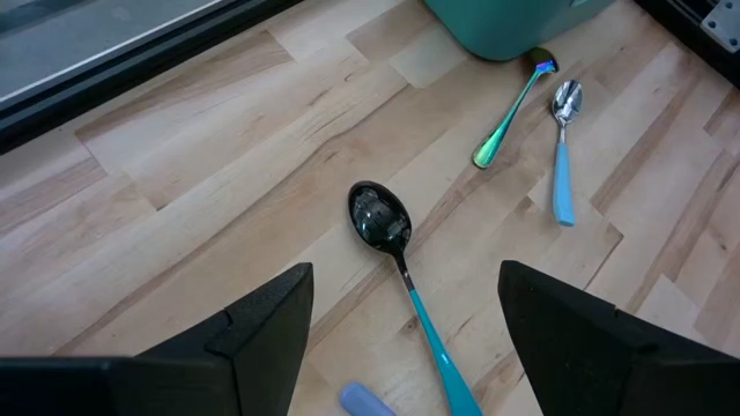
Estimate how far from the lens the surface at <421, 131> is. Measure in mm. Looks like 326 millimetres.
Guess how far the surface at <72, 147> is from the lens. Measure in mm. Estimated at 264 millimetres.
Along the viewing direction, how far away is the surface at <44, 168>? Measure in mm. Close to 255 millimetres.
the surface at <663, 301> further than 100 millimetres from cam Yes
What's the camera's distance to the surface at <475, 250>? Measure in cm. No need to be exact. 30 centimetres or so.
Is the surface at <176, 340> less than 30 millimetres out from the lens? No
